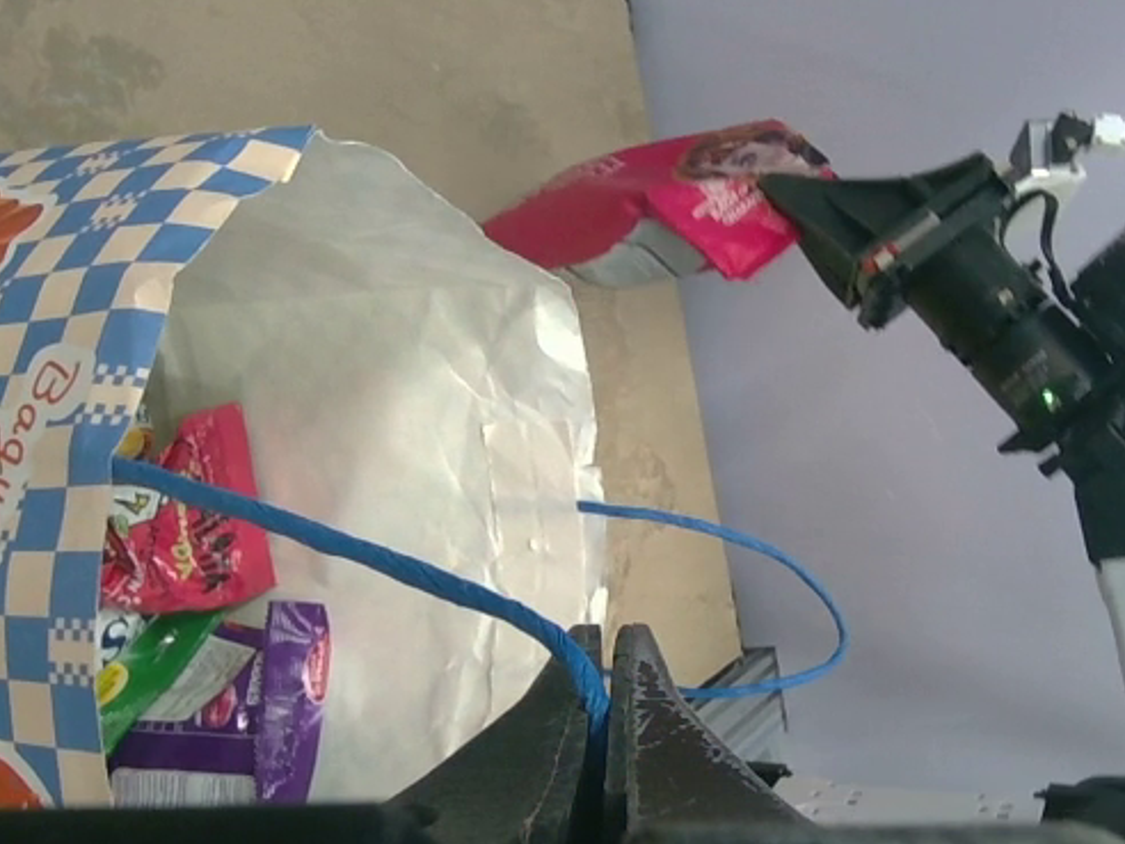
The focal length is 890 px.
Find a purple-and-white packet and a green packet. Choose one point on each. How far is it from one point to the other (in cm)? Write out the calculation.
Purple-and-white packet: pixel (296, 637), depth ~ 38.3 cm
Green packet: pixel (142, 671), depth ~ 38.1 cm
Difference across the image ~ 6.8 cm
Depth difference = 38.3 - 38.1 = 0.2 cm
Distance = sqrt(difference across the image**2 + depth difference**2) = sqrt(6.8**2 + 0.2**2) = 6.8 cm
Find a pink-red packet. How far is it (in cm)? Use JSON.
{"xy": [661, 209], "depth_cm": 49.2}
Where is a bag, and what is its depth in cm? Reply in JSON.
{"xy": [403, 367], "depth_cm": 37.8}
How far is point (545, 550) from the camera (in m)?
0.39
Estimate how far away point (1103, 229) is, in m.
0.74
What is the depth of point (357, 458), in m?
0.39
